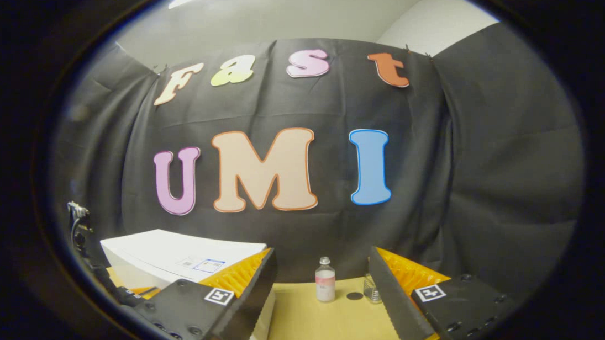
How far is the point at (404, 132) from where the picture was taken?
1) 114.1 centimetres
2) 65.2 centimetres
2) 65.2 centimetres
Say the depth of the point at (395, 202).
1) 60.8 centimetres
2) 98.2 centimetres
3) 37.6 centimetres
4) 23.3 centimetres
1) 60.8 centimetres
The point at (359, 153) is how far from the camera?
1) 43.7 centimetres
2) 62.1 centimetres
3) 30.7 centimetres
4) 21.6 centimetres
2) 62.1 centimetres
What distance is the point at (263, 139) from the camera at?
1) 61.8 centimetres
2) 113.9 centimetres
1) 61.8 centimetres
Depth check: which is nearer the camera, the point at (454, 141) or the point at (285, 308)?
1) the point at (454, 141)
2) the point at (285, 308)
2) the point at (285, 308)
